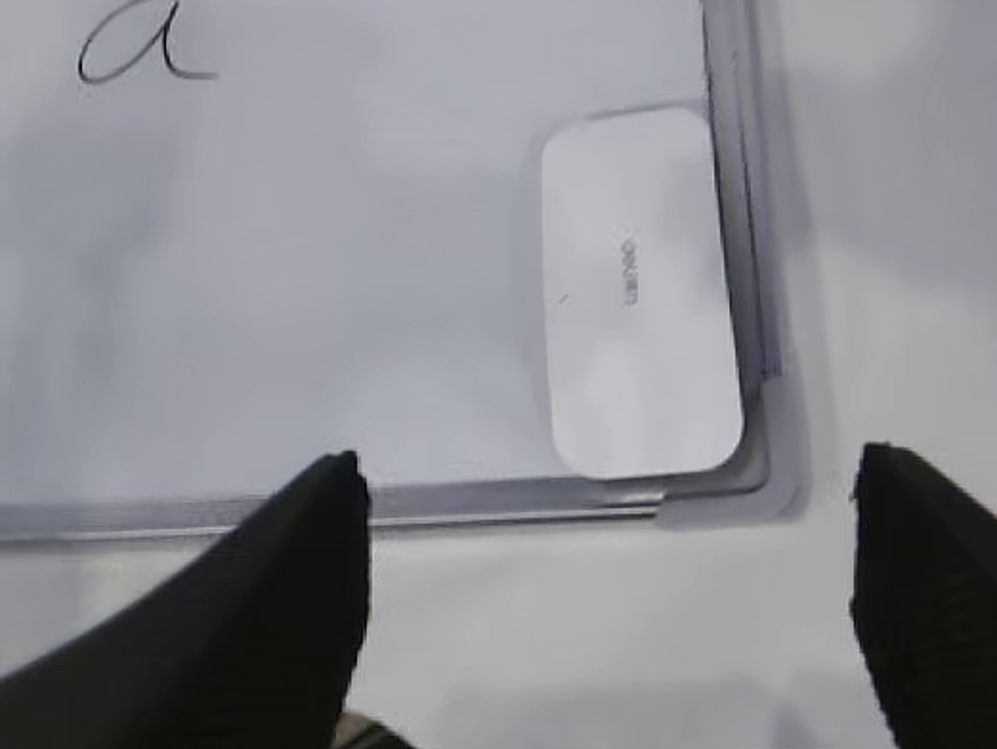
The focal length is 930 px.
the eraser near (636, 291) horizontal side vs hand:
right
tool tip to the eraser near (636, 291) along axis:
7.2 inches
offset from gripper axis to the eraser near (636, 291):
right: 0.5 inches, down: 1.9 inches
